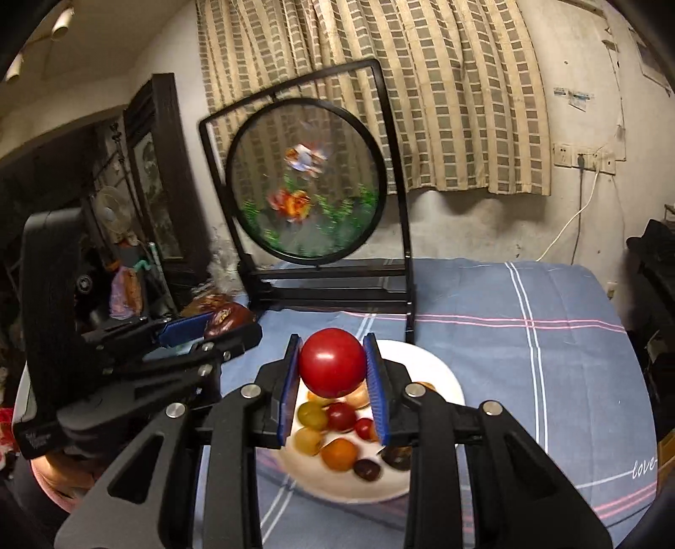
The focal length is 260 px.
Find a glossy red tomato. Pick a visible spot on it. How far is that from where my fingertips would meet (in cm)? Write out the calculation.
Where the fingertips would meet: at (336, 347), depth ≈ 12.9 cm
Glossy red tomato: at (332, 362), depth ≈ 10.3 cm
Forward = object depth − fingertip depth = 10.3 − 12.9 = -2.6 cm
Right of the fingertips ≈ -0.2 cm
Down from the fingertips ≈ -0.1 cm
Total distance = √(forward² + right² + down²) = √((-2.6)² + (-0.2)² + (-0.1)²) = 2.6 cm
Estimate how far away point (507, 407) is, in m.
0.253
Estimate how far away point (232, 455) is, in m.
0.050
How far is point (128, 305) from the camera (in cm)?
152.4
